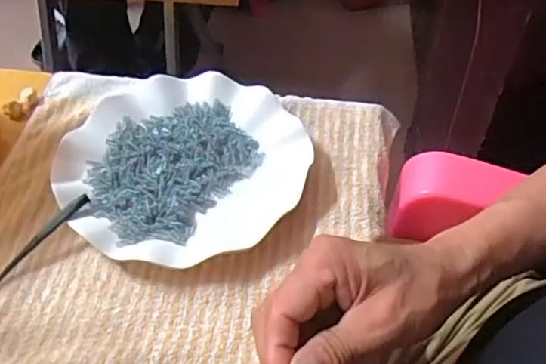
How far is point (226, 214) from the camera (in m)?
0.408
